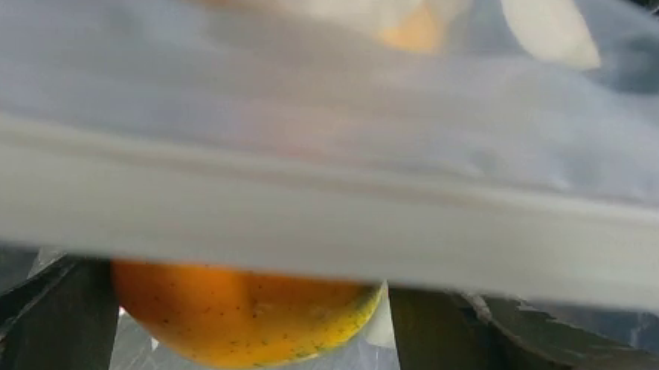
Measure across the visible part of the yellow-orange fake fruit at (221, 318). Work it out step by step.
Actual size ≈ 4.9 cm
Endpoints: (122, 307), (354, 333)
Size in pixels = √((354 − 122)² + (333 − 307)²) = 233 px
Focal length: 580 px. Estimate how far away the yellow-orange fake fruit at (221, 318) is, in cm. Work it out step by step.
Distance = focal length × actual size ÷ size in pixels = 580 × 4.9 ÷ 233 = 12.2 cm
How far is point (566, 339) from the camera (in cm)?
8.1
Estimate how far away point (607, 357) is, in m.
0.07
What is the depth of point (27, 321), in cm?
8.9
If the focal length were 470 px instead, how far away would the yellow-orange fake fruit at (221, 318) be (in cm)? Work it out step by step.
Distance = focal length × actual size ÷ size in pixels = 470 × 4.9 ÷ 233 = 9.9 cm
